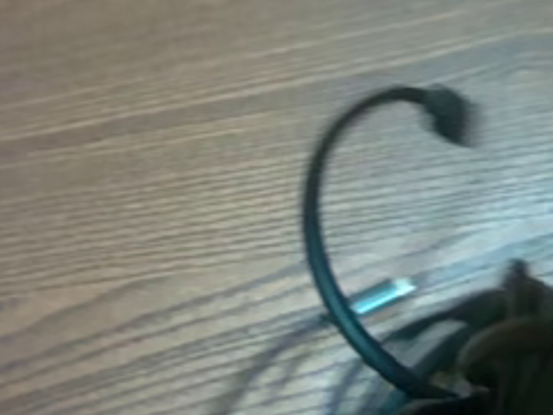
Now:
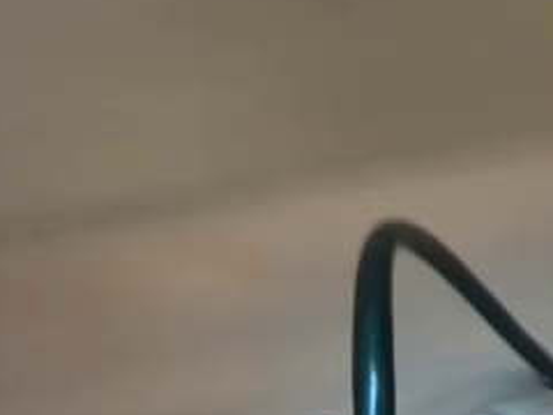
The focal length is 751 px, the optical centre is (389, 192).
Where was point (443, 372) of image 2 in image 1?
out of view
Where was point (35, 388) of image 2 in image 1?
[101, 73]
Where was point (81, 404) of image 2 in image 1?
[159, 91]
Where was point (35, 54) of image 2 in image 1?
out of view
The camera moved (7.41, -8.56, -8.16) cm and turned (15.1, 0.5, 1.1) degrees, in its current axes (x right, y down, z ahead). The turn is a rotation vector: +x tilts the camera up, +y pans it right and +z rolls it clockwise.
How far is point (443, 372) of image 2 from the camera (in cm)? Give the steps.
Match in image 1: out of view, so can't triangulate
Estimated depth ≈ 48.4 cm
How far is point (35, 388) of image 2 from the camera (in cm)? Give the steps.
Match in image 1: (101, 73)
Lens distortion: small
With the camera's turn undone = (101, 73) rotated by (-15.1, -0.5, -1.1) degrees = (95, 278)
Shift in y = 278 - 388 = -110 px
Pixels from centre = 278 - 192 = 86 px
Depth = (focal length * move down - pixels from centre * move ahead) / shift = (751 * (-8.56) - 86 * (-8.16)) / (-110) = (-6428.56 - (-701.76)) / (-110) = -5726.8 / (-110) = 52.1 cm
